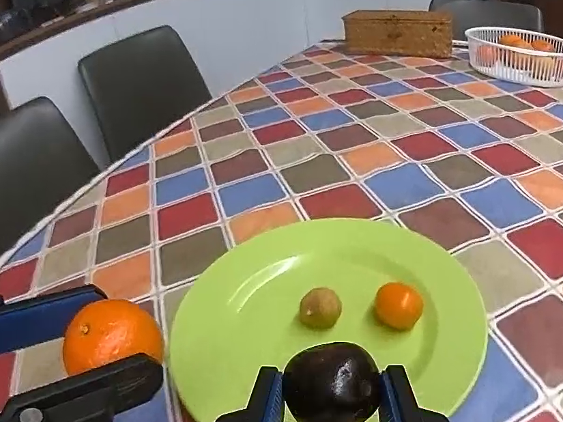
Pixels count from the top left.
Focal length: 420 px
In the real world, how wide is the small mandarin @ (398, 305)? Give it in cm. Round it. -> 3 centimeters
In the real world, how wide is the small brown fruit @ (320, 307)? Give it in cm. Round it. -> 3 centimeters
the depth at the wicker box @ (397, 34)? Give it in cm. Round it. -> 87 centimeters
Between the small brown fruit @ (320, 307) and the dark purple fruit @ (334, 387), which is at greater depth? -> the small brown fruit
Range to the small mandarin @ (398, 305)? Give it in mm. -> 278 millimeters
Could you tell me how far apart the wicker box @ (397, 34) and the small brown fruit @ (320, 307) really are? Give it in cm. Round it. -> 83 centimeters
